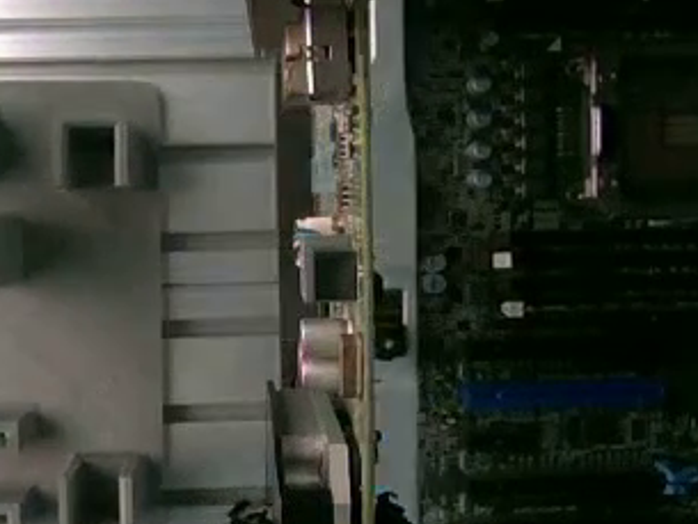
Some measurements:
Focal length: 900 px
Which is nearer in depth, point (216, 85) or the gpu at (319, 518)? The gpu at (319, 518).
Are the camera and point (287, 191) separated by more than 200 mm? (Y/N) Y.
What distance separates point (451, 143) from the camera? A rough figure will do. 403 mm.
In this picture, how far from the camera is point (438, 94)? A rough figure will do. 402 mm.
What distance is point (413, 35) from the camera at? A rough figure will do. 399 mm.
